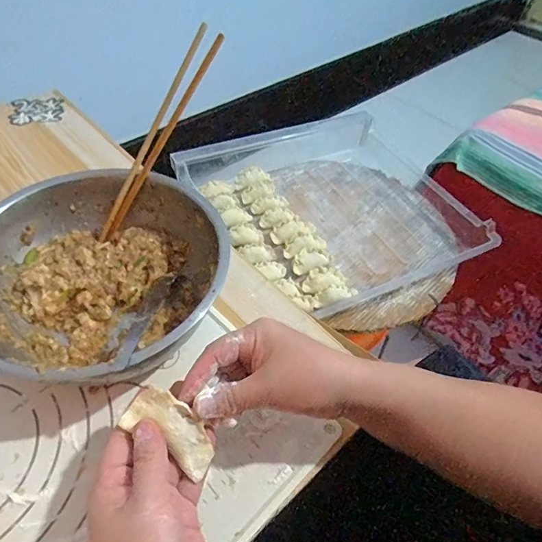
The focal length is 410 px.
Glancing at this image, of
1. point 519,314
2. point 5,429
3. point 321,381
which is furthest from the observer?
point 519,314

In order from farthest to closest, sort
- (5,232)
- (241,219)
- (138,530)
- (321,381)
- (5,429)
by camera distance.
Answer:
(241,219) → (5,232) → (5,429) → (321,381) → (138,530)

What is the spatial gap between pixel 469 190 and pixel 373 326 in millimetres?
388

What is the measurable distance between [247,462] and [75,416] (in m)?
0.149

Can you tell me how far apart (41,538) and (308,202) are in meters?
0.558

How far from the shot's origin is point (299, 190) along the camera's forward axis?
2.333ft

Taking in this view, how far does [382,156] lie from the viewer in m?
0.752

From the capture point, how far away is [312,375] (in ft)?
0.934

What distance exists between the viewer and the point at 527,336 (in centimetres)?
78.4

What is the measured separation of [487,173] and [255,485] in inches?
25.96

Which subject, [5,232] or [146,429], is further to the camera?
[5,232]

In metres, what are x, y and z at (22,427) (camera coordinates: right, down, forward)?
(-0.203, 0.128, 0.333)

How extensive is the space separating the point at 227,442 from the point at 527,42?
2.672m

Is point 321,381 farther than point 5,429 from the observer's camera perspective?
No

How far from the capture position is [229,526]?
0.985 feet

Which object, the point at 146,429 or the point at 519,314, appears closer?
the point at 146,429

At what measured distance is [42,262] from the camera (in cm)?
40.1

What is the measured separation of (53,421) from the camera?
1.108ft

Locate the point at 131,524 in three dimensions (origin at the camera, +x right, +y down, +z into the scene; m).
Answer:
(-0.076, 0.139, 0.222)

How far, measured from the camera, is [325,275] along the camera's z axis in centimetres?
56.2

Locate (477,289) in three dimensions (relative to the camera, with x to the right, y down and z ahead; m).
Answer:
(0.426, 0.039, 0.860)

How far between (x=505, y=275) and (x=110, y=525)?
79.6cm

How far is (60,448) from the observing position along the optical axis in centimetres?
32.6
